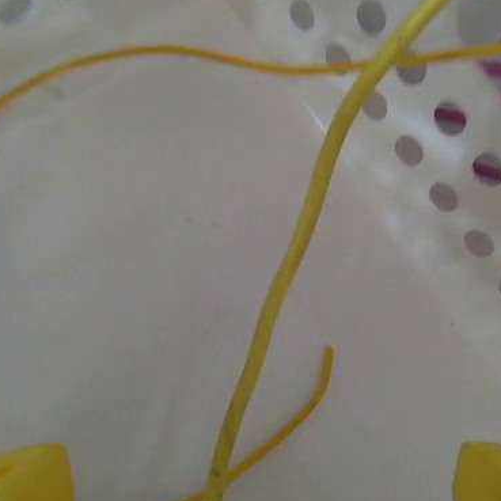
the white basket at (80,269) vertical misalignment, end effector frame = 2 cm up.
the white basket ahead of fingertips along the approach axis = 4 cm.
